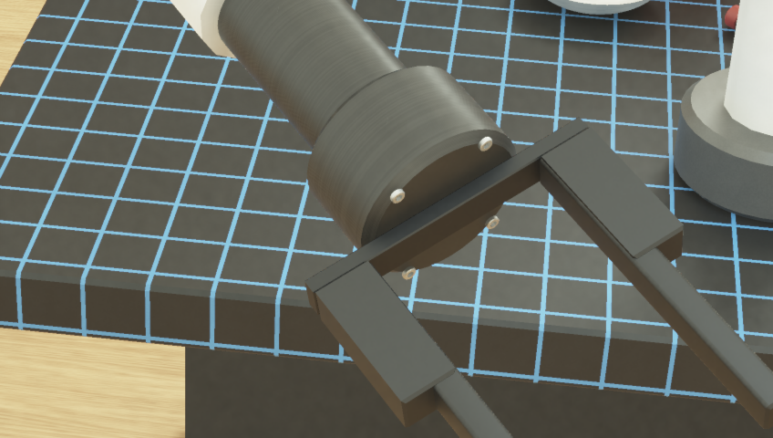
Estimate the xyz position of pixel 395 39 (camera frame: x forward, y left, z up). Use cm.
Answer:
(105.2, -0.4, 9.0)

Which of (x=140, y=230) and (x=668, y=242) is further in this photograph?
(x=140, y=230)

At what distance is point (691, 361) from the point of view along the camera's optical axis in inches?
33.46

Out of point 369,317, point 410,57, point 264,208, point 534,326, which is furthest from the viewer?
point 410,57

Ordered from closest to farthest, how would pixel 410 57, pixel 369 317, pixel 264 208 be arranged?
pixel 369 317 < pixel 264 208 < pixel 410 57

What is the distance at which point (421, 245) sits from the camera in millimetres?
679

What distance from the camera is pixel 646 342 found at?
33.35 inches

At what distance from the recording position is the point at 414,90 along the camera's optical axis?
0.675 meters

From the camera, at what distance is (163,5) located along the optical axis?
1070 millimetres

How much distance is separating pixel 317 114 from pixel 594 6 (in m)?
0.398

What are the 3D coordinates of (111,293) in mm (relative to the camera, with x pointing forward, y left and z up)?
(861, 114, -31)

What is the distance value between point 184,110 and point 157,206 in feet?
0.278

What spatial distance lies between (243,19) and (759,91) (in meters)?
0.287

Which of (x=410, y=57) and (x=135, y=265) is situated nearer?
(x=135, y=265)

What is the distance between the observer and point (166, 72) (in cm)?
101.1

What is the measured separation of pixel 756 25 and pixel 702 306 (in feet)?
0.936

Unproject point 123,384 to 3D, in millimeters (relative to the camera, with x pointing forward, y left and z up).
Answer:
(1849, 233, -147)

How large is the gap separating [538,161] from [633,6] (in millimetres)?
406

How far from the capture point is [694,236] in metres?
0.911

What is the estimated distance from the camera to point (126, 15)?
105.9 cm

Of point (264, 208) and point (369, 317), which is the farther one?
point (264, 208)

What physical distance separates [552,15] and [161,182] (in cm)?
26.0

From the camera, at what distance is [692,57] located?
1052 mm
